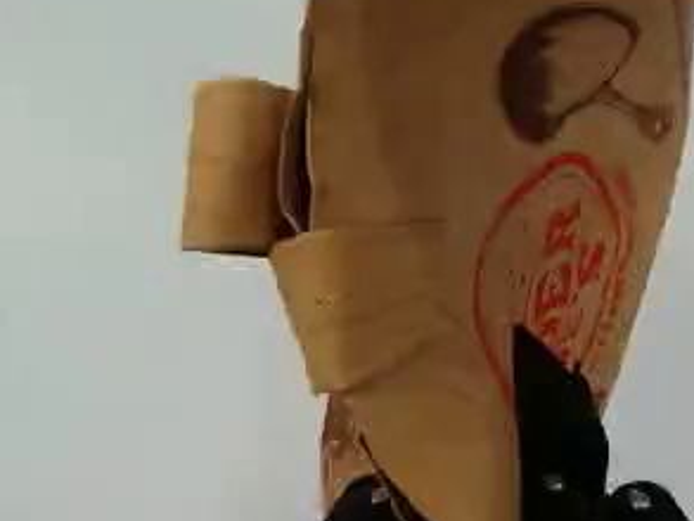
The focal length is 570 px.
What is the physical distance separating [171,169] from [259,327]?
1.052ft

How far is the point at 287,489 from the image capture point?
0.864 m

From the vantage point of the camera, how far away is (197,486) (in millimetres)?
895

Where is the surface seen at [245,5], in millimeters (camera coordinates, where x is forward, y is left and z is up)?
(1165, 184, 485)

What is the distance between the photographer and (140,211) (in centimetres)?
106.0

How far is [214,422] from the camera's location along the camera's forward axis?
919 millimetres

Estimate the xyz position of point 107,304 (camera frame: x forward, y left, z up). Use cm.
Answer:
(101.6, 35.7, -6.9)

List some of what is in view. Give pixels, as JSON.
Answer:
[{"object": "bag", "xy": [439, 69]}]

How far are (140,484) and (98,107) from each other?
647mm

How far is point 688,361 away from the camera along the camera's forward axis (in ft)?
2.539

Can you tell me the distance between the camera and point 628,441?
76.3 cm

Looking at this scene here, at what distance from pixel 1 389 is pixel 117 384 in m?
0.168

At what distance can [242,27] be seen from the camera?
3.771 ft

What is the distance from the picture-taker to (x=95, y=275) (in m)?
1.037
